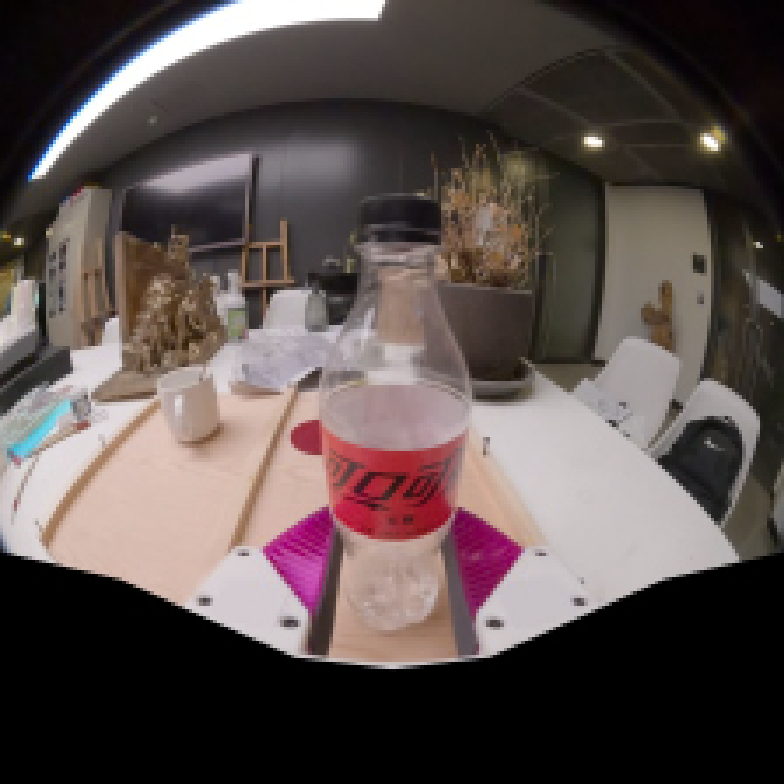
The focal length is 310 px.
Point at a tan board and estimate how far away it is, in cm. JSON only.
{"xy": [155, 512], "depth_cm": 22.8}
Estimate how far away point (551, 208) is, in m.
2.605
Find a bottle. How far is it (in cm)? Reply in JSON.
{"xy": [397, 386], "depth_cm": 8.7}
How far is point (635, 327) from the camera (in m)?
2.723
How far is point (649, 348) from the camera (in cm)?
97.2
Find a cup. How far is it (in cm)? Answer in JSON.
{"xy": [190, 400], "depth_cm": 33.0}
